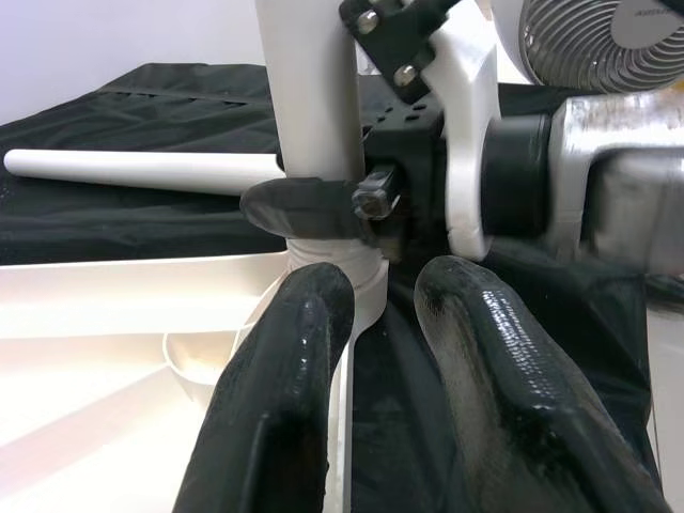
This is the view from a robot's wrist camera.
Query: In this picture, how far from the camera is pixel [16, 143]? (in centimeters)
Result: 47.7cm.
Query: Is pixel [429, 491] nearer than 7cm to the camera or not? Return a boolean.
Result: False
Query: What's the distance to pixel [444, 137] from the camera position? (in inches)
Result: Around 6.3in.
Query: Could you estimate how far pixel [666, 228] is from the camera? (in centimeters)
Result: That's 12.8cm.
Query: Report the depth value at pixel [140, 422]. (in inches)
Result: Close to 7.7in.
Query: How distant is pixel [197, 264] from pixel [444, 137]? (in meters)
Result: 0.155m or so.
